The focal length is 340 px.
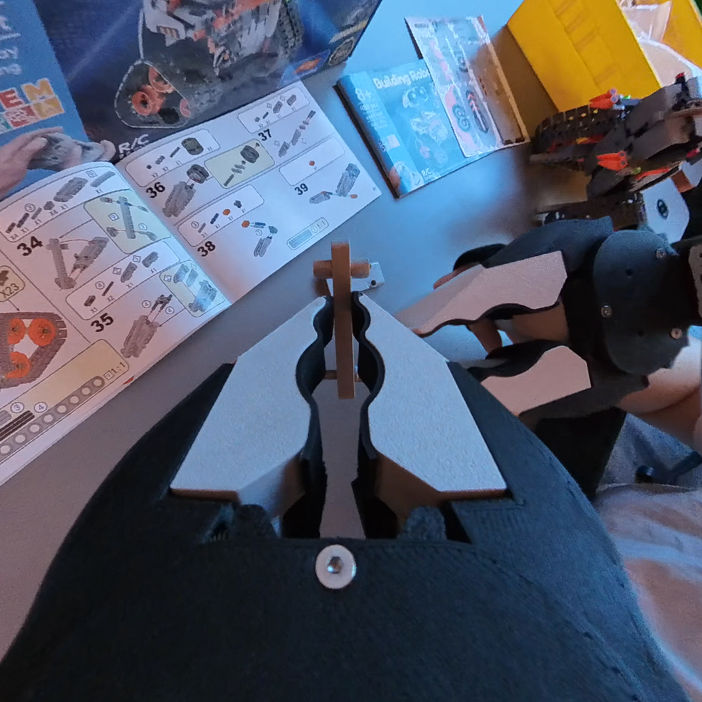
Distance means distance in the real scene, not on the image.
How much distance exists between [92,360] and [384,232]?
255 millimetres

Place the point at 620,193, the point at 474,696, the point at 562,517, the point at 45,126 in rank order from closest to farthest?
the point at 474,696 → the point at 562,517 → the point at 45,126 → the point at 620,193

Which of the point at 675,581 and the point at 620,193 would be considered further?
the point at 620,193

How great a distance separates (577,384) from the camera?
170 mm

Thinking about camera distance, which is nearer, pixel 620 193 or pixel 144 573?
pixel 144 573

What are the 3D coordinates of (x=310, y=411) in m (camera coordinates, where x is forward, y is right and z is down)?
(0.082, -0.010, 0.014)

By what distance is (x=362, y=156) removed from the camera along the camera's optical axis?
0.319 m

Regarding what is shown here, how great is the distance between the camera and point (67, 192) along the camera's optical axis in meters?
0.200

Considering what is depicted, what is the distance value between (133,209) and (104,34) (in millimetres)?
98

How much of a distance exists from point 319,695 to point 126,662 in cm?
2.4

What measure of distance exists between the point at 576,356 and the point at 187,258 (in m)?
0.247

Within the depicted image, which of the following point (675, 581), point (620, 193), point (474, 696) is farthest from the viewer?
point (620, 193)

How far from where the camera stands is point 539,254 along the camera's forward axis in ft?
0.529

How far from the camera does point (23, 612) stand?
0.656 feet

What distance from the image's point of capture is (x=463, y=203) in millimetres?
371

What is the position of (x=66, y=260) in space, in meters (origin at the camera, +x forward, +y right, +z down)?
(0.202, -0.174, -0.056)

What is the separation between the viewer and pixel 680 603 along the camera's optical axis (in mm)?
259

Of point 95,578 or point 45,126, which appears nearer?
point 95,578

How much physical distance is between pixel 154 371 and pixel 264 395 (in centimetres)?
18.6

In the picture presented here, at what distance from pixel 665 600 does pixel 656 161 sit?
37.5 centimetres

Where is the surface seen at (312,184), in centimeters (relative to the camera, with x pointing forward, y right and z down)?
(29.2, -3.5, -15.0)

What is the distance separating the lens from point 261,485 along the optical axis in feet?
0.220

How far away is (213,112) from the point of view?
0.249 metres
